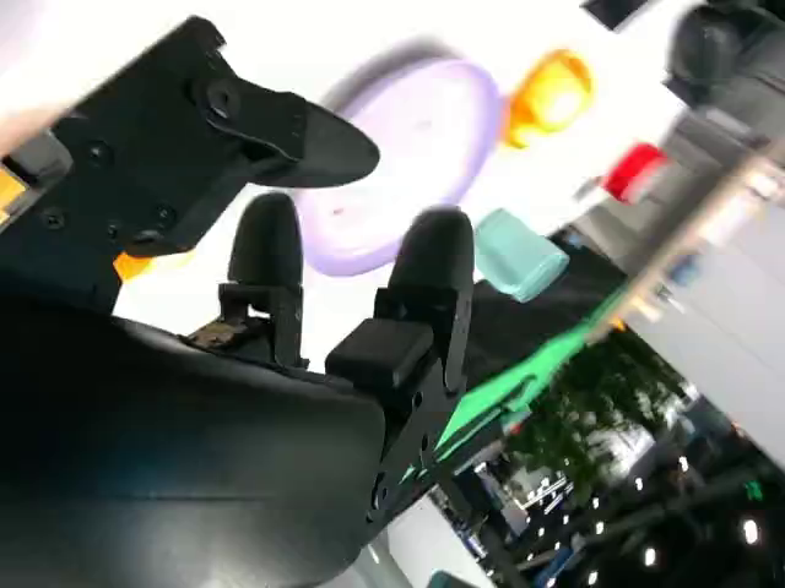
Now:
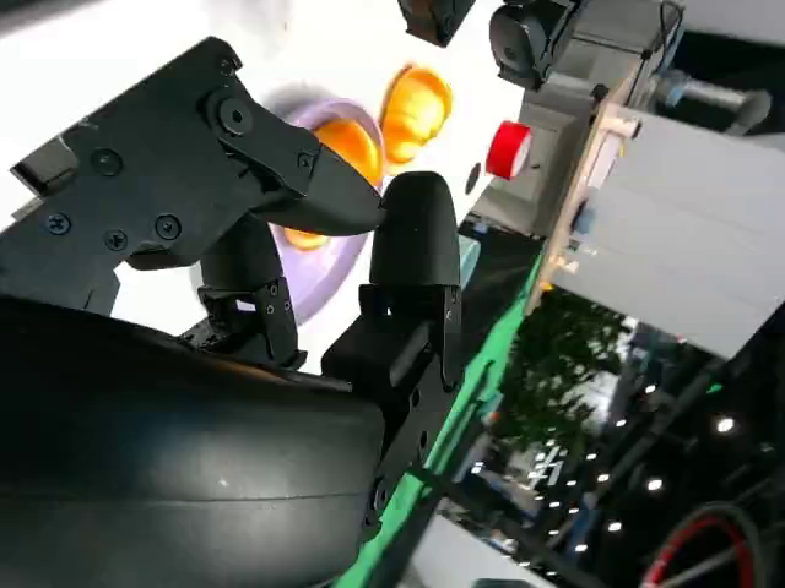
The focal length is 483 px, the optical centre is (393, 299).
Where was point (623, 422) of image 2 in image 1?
[641, 485]
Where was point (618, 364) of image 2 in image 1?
[661, 427]
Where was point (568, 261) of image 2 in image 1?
[650, 307]
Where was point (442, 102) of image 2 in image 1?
[582, 96]
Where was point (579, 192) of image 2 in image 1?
[689, 241]
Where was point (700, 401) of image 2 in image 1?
[734, 498]
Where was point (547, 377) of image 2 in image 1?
[582, 411]
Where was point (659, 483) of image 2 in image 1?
[655, 557]
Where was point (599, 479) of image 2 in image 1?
[596, 526]
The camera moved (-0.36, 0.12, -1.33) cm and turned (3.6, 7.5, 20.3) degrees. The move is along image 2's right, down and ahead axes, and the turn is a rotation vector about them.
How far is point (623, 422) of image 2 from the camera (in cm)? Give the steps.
In image 1: (641, 485)
Lens distortion: small
Without the rotation = (641, 485) rotated by (-3.6, -7.5, -20.3) degrees = (622, 423)
Shift in x = 622 − 623 = -1 px, too small to triangulate
Depth ≈ 431.7 cm
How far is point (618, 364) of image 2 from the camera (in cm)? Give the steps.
In image 1: (661, 427)
Lens distortion: small
Without the rotation = (661, 427) rotated by (-3.6, -7.5, -20.3) degrees = (618, 364)
Shift in x = 618 − 618 = 0 px, too small to triangulate
Depth ≈ 383.5 cm
